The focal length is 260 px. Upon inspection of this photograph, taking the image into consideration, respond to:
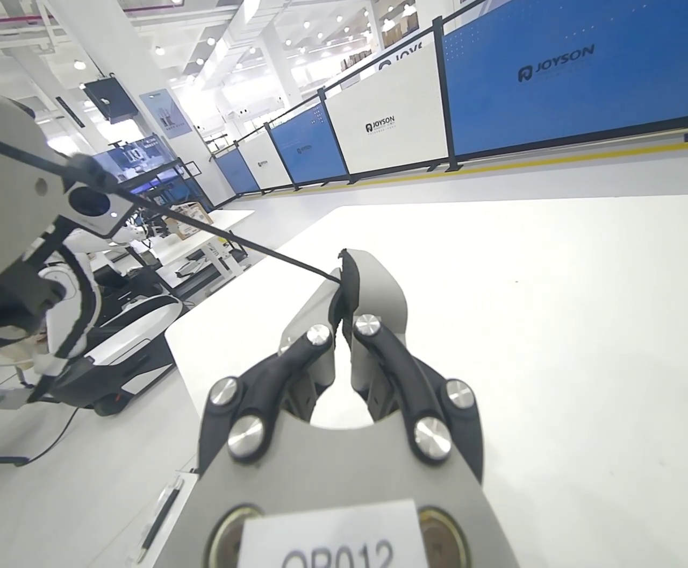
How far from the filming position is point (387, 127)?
8.276 ft

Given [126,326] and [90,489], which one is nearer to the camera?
[90,489]

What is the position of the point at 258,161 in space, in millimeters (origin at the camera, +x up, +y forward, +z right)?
(1947, 4274, -1595)

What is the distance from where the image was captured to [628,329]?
0.220 meters

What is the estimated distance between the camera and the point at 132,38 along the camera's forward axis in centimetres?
392.0

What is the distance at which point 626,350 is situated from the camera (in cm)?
20.8

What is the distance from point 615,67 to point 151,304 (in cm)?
324.5

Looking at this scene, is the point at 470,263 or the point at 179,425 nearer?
the point at 470,263

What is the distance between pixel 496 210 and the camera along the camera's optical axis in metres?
0.441

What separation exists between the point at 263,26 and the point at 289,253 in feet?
19.685

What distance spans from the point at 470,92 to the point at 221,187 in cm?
496.8

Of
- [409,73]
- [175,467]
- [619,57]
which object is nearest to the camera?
[175,467]

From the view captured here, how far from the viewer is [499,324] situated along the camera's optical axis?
0.268 metres

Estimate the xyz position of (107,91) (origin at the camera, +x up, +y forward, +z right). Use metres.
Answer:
(3.031, 4.006, -4.085)

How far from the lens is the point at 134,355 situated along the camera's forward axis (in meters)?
1.395

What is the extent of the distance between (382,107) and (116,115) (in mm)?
4851

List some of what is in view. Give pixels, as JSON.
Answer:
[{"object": "white label", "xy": [332, 532]}]

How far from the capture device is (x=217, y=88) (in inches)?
195.44
